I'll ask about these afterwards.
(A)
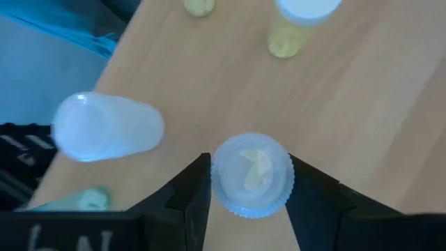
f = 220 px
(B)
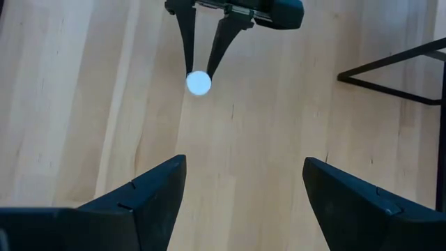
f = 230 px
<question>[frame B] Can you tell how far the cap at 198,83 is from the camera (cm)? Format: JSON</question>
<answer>{"estimate_cm": 25.1}</answer>
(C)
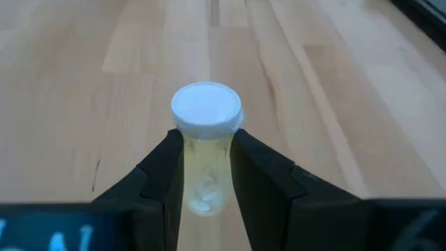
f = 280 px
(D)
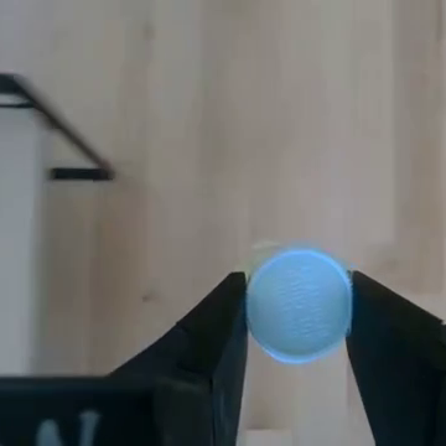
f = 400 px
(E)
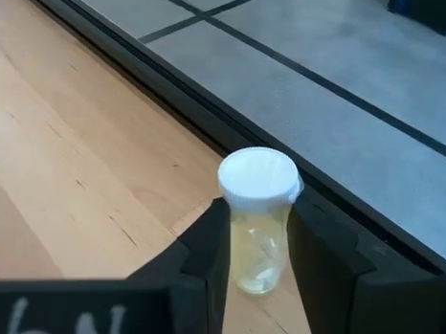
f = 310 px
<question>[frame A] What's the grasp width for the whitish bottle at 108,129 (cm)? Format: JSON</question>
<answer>{"estimate_cm": 3.0}</answer>
